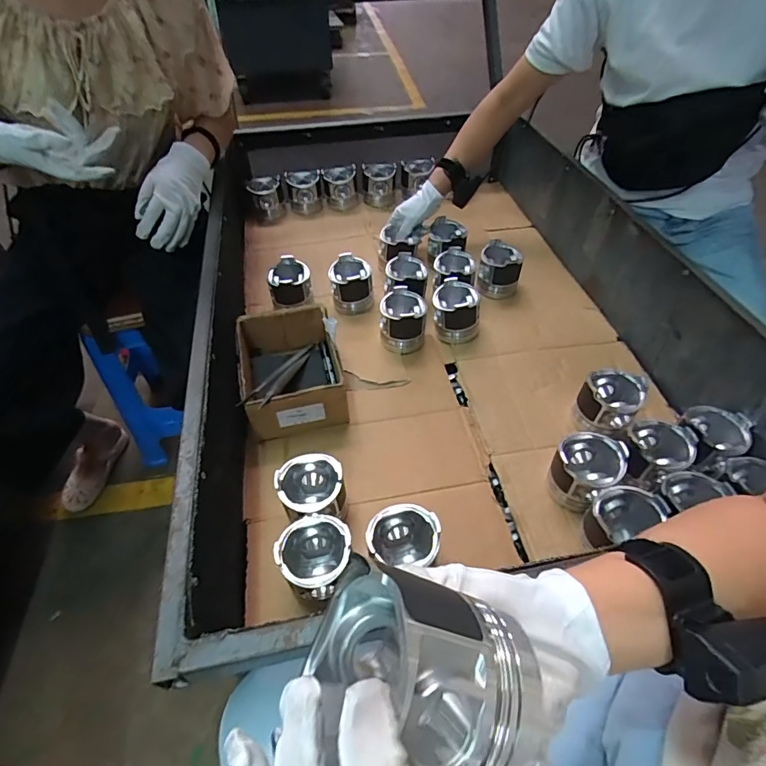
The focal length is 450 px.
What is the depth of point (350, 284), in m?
0.838
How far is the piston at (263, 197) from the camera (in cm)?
111.2
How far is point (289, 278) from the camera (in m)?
0.841
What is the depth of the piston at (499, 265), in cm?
91.9
